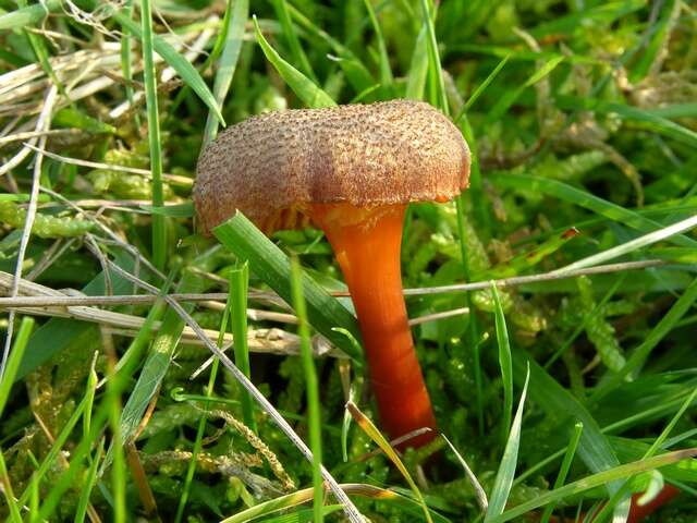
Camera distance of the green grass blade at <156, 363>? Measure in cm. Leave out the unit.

15.8

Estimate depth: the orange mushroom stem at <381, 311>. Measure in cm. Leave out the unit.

15.8

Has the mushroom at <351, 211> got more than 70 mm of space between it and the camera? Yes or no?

yes

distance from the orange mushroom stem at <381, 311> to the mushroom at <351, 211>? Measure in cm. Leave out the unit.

1.6

